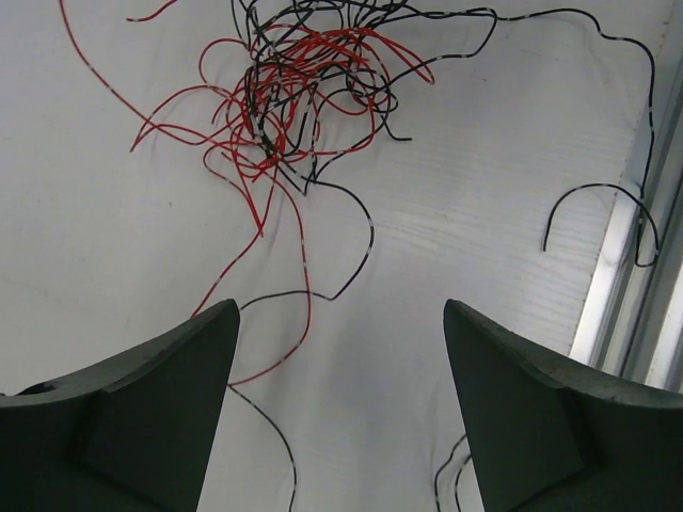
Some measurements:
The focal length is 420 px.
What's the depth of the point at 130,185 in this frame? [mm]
284 millimetres
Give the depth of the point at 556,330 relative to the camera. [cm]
23.3 centimetres
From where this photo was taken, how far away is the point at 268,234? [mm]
264 millimetres
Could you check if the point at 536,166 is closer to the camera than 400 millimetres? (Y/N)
Y
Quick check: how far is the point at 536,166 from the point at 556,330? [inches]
3.7 inches
